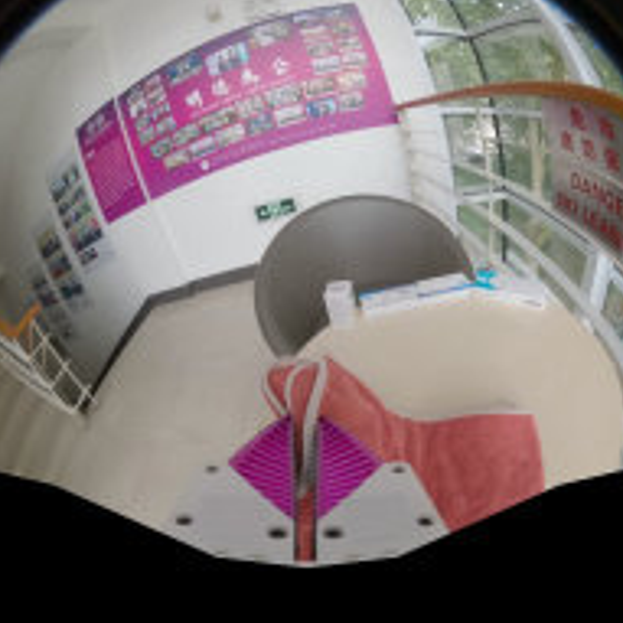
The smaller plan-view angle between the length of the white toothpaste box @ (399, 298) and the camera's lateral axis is 1 degree.
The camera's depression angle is 33 degrees.
